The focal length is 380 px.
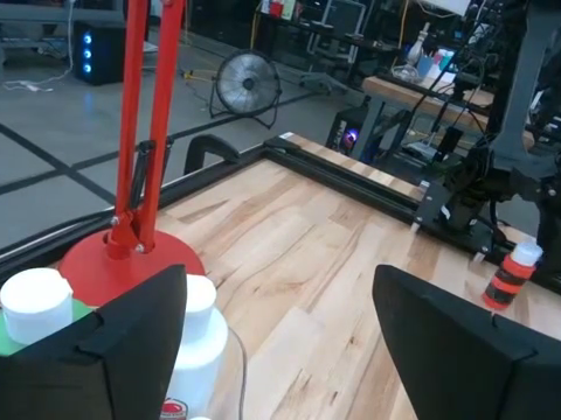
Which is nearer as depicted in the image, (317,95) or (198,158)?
(198,158)

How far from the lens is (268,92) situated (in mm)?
3460

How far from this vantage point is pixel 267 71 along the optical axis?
11.084 feet

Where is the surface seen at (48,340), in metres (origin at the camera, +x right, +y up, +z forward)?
(-0.038, -0.021, 0.058)

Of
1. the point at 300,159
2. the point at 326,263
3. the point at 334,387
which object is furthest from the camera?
the point at 300,159

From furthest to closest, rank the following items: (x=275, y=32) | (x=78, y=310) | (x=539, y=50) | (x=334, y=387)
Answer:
1. (x=275, y=32)
2. (x=539, y=50)
3. (x=334, y=387)
4. (x=78, y=310)

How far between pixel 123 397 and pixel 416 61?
2329 mm

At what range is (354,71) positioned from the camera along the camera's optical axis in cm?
475.3

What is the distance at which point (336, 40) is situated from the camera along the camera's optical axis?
4436mm

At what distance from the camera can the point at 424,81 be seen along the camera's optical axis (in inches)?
81.25

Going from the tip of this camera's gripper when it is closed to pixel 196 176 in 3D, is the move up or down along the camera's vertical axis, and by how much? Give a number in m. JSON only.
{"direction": "up", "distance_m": 0.074}

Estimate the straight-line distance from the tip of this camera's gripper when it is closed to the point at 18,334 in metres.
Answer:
0.128

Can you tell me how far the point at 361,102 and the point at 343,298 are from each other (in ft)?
15.231

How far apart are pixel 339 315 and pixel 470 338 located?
0.383m

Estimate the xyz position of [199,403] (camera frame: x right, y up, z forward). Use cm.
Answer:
(-4.4, -10.3, 19.8)

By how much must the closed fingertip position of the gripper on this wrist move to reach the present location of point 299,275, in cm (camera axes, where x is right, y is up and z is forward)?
(2.1, -6.3, 37.1)

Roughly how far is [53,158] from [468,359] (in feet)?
8.188

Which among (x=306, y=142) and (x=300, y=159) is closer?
(x=300, y=159)

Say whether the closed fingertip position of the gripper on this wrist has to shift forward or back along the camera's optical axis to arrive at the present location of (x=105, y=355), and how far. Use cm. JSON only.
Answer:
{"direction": "back", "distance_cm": 5.5}

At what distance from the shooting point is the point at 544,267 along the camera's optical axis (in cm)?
60.8

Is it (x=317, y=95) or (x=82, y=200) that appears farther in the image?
(x=317, y=95)

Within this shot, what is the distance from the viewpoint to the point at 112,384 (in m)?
0.057

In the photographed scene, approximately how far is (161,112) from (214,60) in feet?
16.372

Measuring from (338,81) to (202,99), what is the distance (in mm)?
2012

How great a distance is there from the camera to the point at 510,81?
57.9 cm

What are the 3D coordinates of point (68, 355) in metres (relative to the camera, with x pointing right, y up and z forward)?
(-0.032, -0.022, 0.054)

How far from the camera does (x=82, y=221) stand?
431 millimetres
